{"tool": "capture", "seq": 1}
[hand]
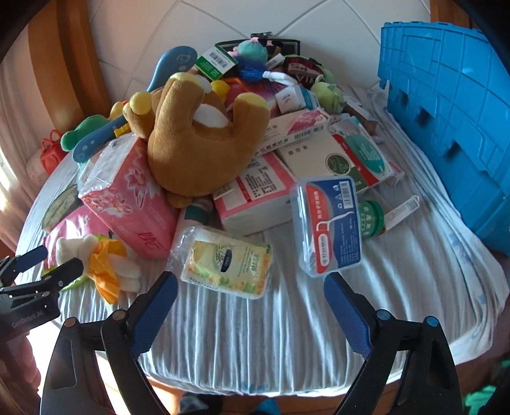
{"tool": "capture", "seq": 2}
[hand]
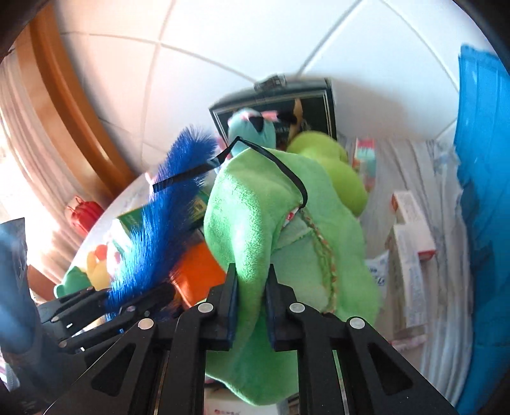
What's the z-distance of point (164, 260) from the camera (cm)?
16.3cm
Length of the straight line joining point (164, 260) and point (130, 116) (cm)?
74.9cm
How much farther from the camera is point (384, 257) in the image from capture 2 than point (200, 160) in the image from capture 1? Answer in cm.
5.9cm
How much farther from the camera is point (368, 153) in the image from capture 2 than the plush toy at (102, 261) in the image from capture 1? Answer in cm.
16.1cm
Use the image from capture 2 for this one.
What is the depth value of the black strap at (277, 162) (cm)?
15.5cm
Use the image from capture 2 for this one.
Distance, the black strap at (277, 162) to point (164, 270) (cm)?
13.5cm
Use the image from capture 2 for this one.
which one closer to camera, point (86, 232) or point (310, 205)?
Point (310, 205)
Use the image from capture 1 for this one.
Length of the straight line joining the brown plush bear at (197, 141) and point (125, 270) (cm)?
14.4cm
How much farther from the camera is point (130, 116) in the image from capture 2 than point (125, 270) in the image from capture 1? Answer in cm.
44.0cm
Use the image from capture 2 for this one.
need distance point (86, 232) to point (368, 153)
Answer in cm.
108.2cm
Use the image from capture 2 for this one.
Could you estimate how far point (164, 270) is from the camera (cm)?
15.9cm
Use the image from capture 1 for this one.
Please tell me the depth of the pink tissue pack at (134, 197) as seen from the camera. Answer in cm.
13.6cm
